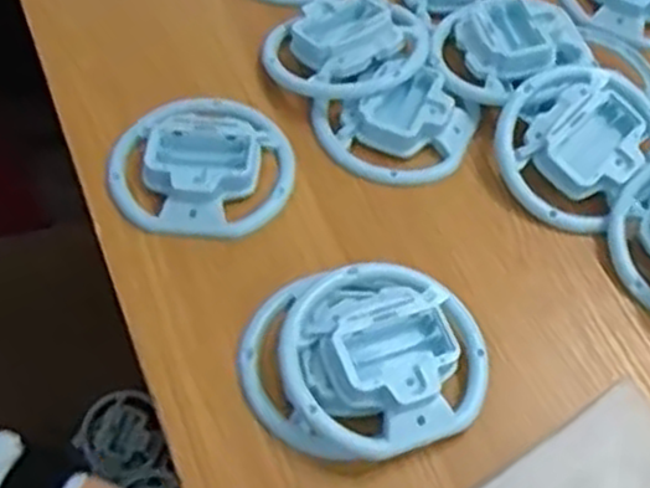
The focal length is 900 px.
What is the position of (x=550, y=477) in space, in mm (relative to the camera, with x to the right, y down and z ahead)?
(109, 113, 427)

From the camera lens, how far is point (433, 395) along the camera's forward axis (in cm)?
42.7

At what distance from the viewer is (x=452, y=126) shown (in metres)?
0.542

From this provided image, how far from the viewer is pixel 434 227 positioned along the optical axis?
51.8 centimetres

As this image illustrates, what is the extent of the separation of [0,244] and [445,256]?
56.0cm

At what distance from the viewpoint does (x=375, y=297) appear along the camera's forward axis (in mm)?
446

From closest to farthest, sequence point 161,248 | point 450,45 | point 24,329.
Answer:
point 161,248, point 450,45, point 24,329

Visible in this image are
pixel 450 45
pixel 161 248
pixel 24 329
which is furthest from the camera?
pixel 24 329

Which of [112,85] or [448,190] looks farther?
[112,85]

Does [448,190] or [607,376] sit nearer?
[607,376]

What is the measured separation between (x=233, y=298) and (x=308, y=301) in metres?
0.047

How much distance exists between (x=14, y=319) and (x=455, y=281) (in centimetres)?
59.7

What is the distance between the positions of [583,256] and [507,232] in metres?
0.045

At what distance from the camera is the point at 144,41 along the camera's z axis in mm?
636

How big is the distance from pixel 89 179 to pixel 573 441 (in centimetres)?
29.3

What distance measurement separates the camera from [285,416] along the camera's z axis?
1.465 feet

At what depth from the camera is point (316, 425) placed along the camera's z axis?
1.395 feet

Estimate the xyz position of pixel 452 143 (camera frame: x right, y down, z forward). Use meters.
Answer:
(0.077, -0.061, 0.541)

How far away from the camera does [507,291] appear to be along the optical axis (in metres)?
0.495

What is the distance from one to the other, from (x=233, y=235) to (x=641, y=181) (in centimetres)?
23.6

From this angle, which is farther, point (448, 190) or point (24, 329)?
point (24, 329)

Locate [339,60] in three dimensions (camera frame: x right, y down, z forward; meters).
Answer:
(0.009, -0.111, 0.546)

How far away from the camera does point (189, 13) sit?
2.143ft
